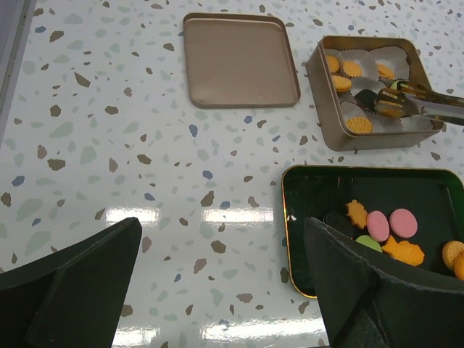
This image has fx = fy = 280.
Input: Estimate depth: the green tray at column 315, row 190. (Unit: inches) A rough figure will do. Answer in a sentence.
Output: The green tray sits about 17 inches away.
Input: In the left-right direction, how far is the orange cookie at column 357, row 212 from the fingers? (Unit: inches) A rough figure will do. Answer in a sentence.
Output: I'd say 7 inches right.
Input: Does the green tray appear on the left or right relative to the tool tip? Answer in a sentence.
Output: It's right for the green tray.
